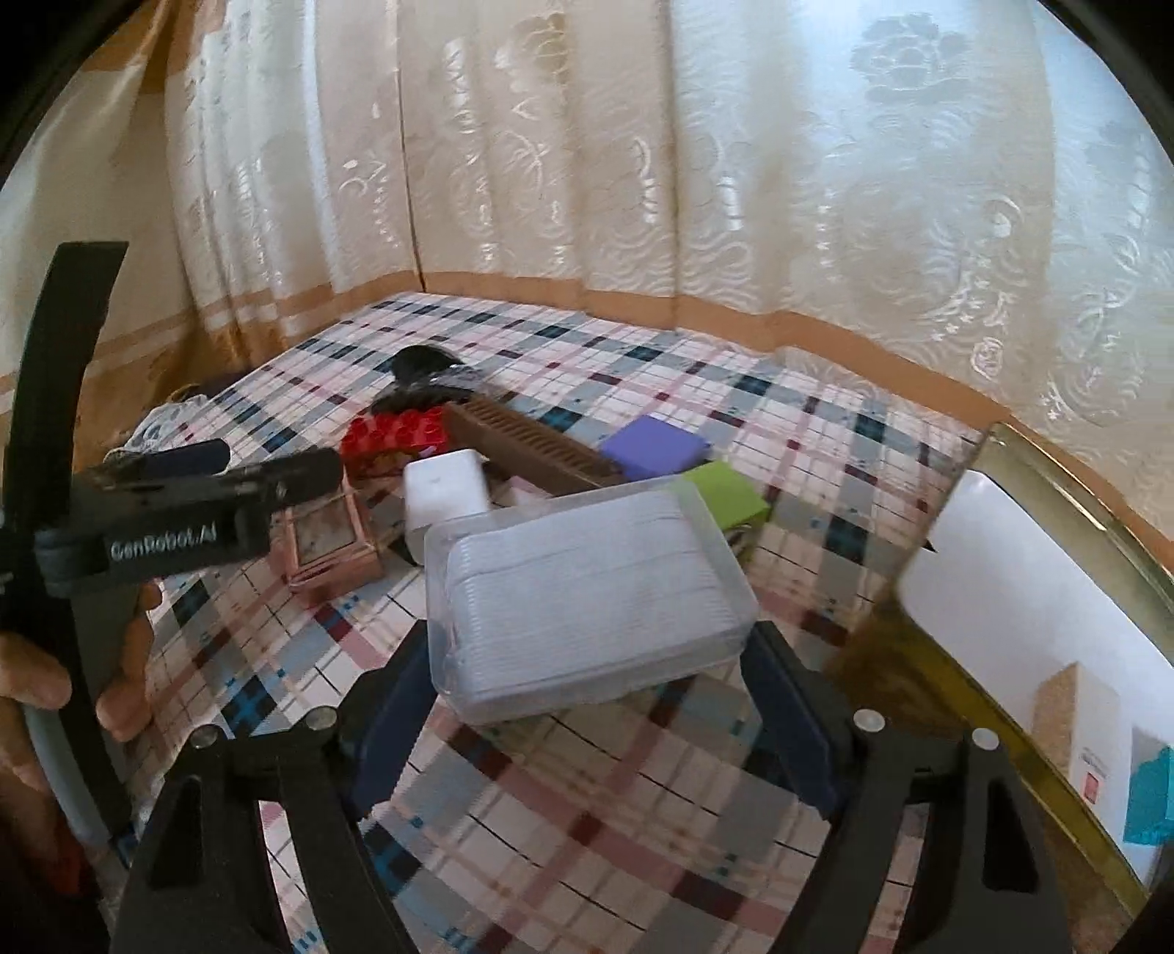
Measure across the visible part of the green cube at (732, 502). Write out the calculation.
Actual size ~ 3.5 cm
Opposite edges: (705, 464), (756, 535)
Size in pixels = sqrt((756 - 705)**2 + (535 - 464)**2) = 87 px
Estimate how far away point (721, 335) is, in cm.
33.0
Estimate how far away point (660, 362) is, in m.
0.31
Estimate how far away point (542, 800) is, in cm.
11.5
